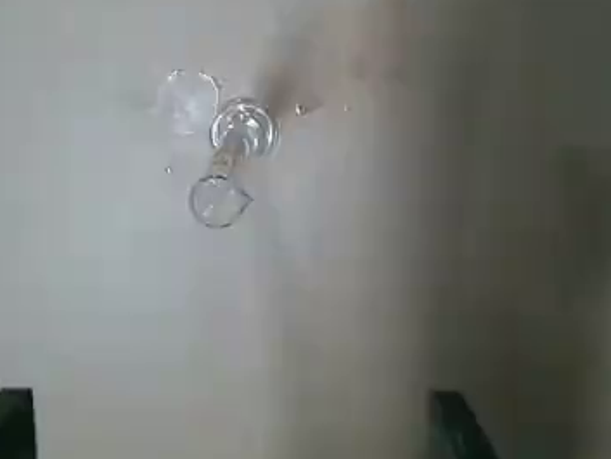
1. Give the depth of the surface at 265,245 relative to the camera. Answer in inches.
It's about 24.7 in away.
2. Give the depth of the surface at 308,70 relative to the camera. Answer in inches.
It's about 22.9 in away.
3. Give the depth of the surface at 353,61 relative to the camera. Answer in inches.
It's about 22.8 in away.
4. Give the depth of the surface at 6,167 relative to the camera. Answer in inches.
It's about 23.5 in away.
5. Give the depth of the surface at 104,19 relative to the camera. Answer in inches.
It's about 22.1 in away.
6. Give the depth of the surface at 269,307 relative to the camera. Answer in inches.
It's about 25.5 in away.
